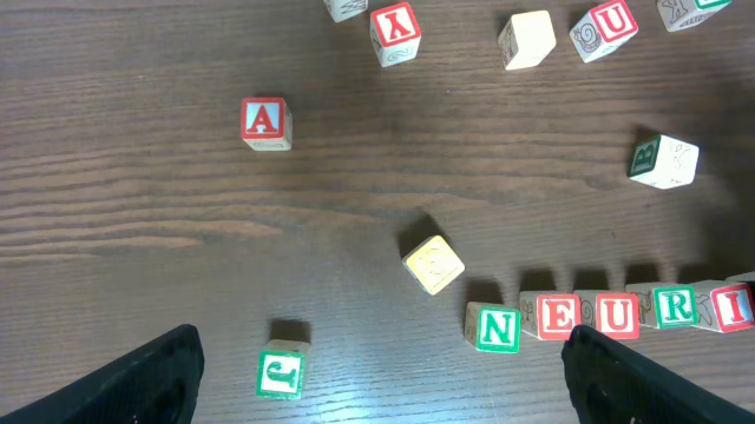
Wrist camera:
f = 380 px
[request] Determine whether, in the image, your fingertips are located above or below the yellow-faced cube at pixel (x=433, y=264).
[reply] Below
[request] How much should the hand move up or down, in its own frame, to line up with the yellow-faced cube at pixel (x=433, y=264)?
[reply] 74 millimetres down
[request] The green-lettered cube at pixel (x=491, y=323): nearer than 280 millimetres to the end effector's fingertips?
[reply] Yes
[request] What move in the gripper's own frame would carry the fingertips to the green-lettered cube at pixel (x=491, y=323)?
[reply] 75 millimetres right, 108 millimetres down and 128 millimetres forward
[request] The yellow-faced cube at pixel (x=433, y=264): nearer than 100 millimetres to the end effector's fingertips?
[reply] No
